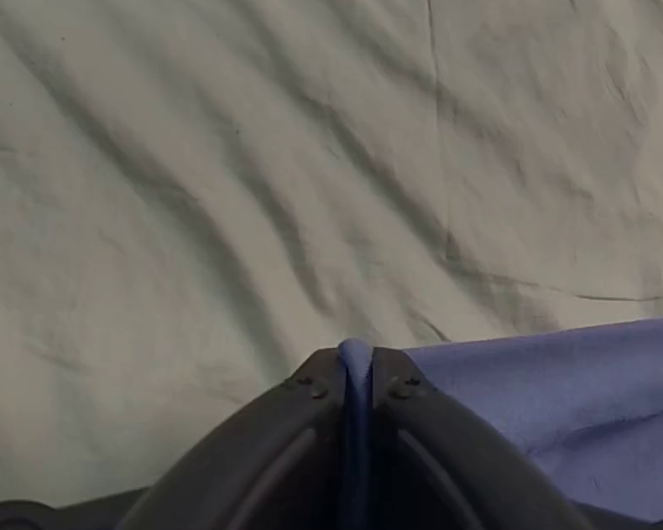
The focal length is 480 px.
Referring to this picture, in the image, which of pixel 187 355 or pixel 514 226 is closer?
pixel 187 355

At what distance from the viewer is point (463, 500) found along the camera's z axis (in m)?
0.068

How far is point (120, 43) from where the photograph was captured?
0.725 feet

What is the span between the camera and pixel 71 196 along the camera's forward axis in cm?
18.7

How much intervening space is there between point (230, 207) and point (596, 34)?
0.259 metres

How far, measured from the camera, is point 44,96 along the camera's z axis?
0.205 m

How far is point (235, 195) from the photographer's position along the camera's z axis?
0.634 ft

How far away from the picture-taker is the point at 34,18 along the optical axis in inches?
8.87

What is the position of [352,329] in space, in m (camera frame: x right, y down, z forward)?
(0.008, 0.024, 0.177)

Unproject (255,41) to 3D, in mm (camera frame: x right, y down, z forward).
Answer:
(-42, -115, 227)

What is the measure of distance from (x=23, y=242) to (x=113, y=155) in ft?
0.184

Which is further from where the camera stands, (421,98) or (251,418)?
(421,98)

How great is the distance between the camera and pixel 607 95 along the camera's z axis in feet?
0.768

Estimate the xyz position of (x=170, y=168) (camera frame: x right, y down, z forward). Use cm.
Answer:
(-7.0, -3.9, 19.5)

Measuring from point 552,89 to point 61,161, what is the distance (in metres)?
0.256

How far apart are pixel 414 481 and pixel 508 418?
77 mm

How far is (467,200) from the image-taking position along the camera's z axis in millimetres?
201

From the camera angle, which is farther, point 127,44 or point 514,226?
point 127,44

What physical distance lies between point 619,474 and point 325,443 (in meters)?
0.136

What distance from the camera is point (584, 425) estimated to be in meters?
0.153

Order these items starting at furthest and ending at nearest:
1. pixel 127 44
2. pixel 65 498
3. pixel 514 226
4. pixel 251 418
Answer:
pixel 127 44 → pixel 514 226 → pixel 65 498 → pixel 251 418

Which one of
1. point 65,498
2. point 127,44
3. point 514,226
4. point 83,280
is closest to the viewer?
point 65,498

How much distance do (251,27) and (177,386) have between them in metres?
0.183
